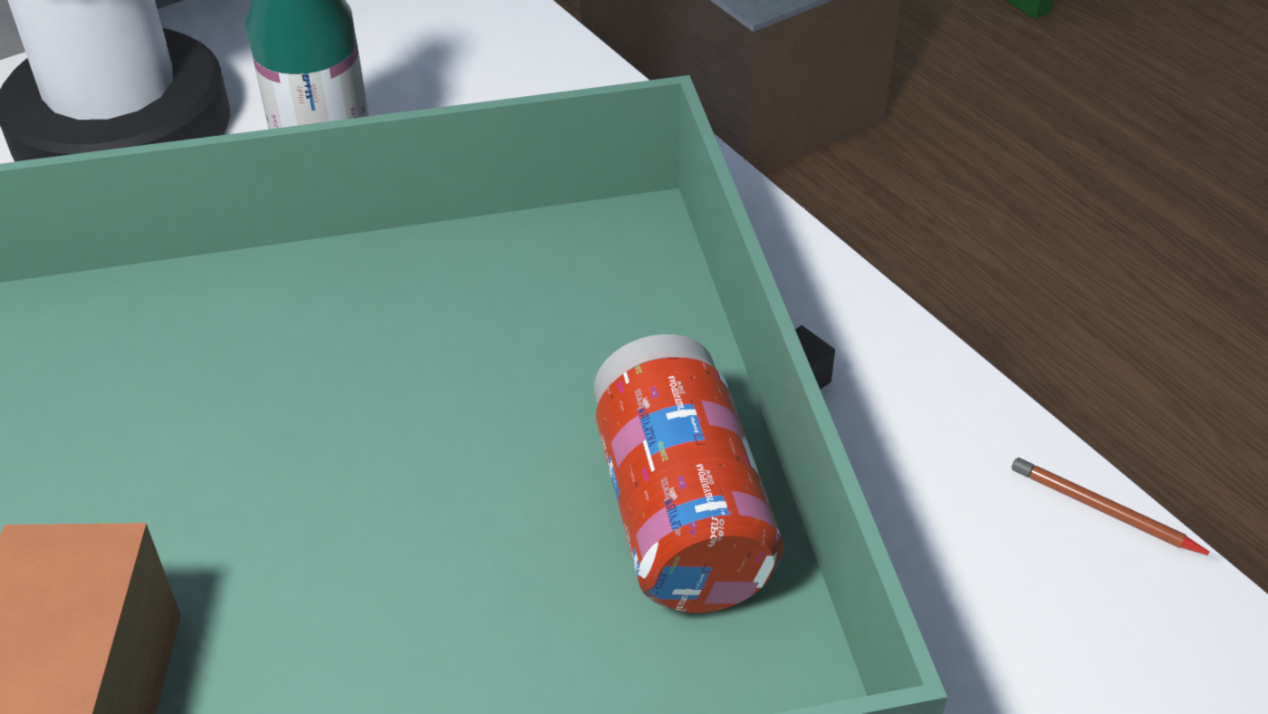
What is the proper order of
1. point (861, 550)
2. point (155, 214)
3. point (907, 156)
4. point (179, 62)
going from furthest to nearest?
point (907, 156), point (179, 62), point (155, 214), point (861, 550)

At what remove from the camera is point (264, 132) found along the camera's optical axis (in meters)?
0.782

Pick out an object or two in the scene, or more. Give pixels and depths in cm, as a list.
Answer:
- jar [684,477]: 62.5 cm

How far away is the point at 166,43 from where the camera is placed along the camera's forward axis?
0.887 meters

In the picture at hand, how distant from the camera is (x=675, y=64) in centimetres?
189.3

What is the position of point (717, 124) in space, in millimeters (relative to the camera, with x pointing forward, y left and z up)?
(1865, -104, 289)

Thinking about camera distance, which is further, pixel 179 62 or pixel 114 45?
pixel 179 62

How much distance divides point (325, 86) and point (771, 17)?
102.1 centimetres

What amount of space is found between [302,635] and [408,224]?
0.275 metres

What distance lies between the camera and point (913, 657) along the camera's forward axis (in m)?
0.550

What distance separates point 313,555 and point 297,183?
226 mm

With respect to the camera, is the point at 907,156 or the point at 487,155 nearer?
the point at 487,155

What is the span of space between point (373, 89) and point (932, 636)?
0.504 m

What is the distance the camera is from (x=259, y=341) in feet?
2.543

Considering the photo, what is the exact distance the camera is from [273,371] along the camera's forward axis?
0.760m

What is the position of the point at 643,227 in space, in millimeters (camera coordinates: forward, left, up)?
(837, -5, 72)

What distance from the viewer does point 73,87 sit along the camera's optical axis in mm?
844

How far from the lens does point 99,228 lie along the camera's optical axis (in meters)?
0.798
